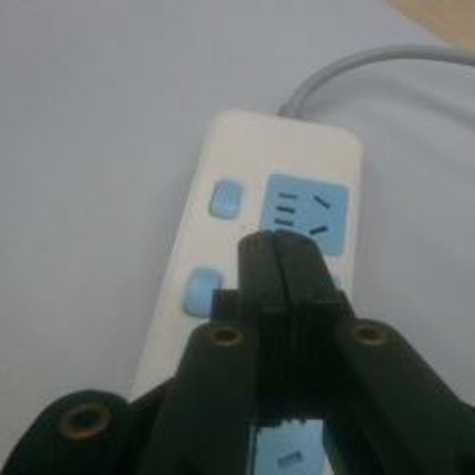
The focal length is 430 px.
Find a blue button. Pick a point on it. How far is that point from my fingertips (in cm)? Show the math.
Where the fingertips would meet: at (268, 262), depth ≈ 11.2 cm
Blue button: at (202, 291), depth ≈ 16.0 cm
Forward = object depth - fingertip depth = 16.0 - 11.2 = 4.8 cm
Right of the fingertips ≈ -2.1 cm
Down from the fingertips ≈ 1.4 cm
Total distance = sqrt(forward^2 + right^2 + down^2) = sqrt(4.8^2 + (-2.1)^2 + 1.4^2) = 5.4 cm
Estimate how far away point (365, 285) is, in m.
0.197
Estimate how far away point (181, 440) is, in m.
0.051
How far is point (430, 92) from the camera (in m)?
0.255
